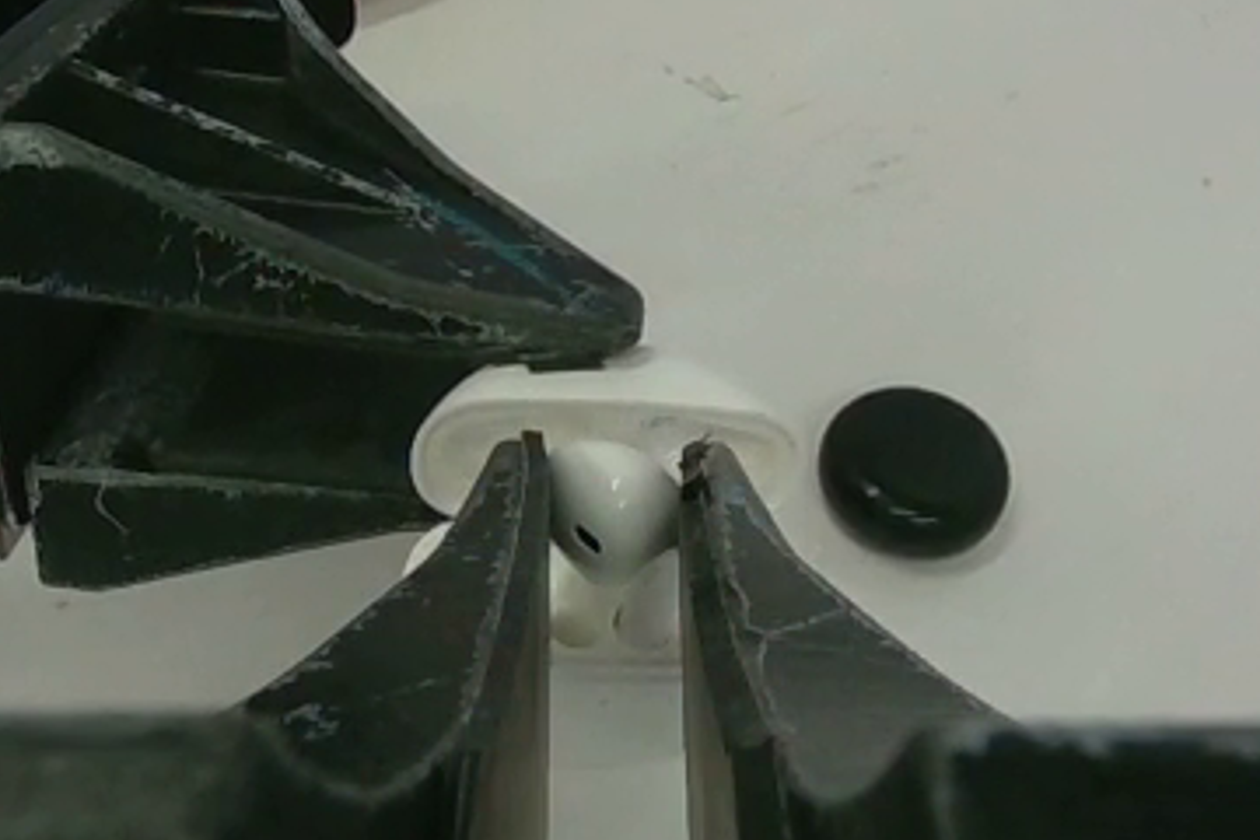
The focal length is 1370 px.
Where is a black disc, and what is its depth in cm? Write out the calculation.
Pixel: (915, 481)
Endpoints: (820, 472), (1009, 472)
Size in the image = 1009 - 820 = 189 px
True size ≈ 4.8 cm
Distance = focal length × true size / size in the image = 1370 × 4.8 / 189 = 34.8 cm
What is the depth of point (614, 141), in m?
0.45
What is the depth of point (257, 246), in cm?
15.5
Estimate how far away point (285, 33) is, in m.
0.20
